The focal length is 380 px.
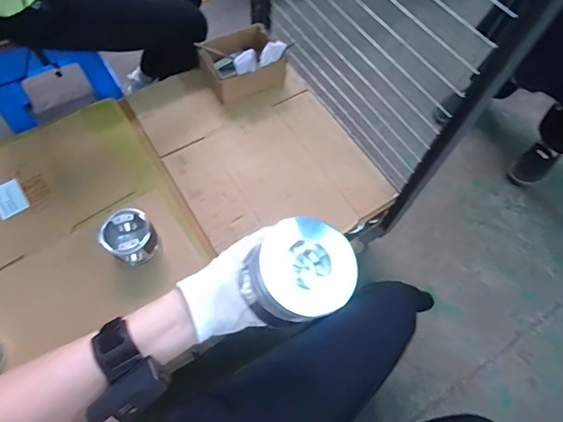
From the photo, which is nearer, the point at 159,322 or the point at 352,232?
the point at 159,322

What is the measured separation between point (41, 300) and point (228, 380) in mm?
545

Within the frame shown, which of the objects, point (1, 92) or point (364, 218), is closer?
point (364, 218)

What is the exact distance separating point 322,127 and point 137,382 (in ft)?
2.533

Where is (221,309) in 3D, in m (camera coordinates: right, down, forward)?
(-0.062, 0.103, 0.398)

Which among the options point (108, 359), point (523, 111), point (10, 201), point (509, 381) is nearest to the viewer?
point (108, 359)

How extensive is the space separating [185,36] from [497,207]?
46.35 inches

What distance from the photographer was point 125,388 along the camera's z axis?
13.35 inches

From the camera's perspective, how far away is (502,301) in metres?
1.173

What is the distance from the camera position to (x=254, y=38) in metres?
1.035

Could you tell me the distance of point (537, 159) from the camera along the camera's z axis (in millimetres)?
1330

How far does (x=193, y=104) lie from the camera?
1013 millimetres

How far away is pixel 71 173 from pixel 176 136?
267mm

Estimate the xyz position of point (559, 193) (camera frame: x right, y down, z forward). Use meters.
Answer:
(1.005, -0.064, 1.343)

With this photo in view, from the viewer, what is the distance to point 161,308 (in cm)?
38.9

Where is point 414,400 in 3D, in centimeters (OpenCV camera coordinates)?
(36.1, 51.5, 102.9)

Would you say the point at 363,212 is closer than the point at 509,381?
Yes

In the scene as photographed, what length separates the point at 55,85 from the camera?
1291 mm

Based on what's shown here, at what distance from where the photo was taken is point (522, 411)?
1040mm

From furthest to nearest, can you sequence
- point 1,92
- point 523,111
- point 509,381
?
point 523,111 → point 1,92 → point 509,381

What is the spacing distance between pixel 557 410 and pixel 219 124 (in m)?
1.201

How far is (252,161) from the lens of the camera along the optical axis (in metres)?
0.956

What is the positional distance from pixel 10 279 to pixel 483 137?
1.600m
